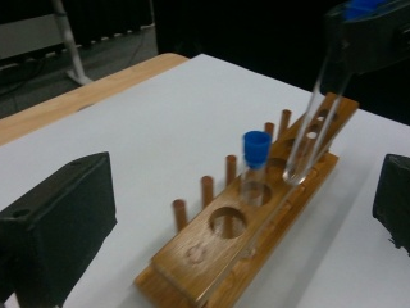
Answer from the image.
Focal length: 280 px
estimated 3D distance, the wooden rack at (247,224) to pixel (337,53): 10.3 centimeters
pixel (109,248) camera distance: 24.7 centimeters
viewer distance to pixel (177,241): 15.6 centimeters
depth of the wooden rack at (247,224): 16.4 centimeters
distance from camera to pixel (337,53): 12.7 centimeters
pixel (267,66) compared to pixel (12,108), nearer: pixel (267,66)
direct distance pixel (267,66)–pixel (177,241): 106.1 centimeters
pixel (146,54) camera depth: 209.1 centimeters
